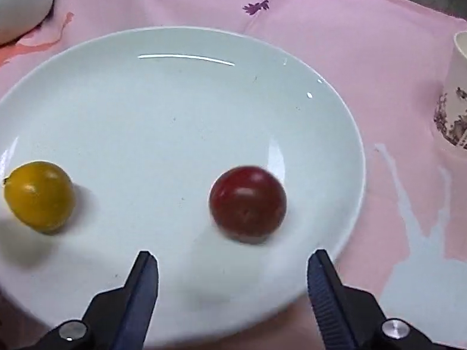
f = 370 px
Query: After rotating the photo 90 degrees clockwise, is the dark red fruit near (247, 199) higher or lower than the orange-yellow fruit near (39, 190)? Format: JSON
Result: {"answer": "lower"}
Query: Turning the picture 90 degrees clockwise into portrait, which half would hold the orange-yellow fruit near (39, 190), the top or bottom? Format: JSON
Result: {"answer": "top"}
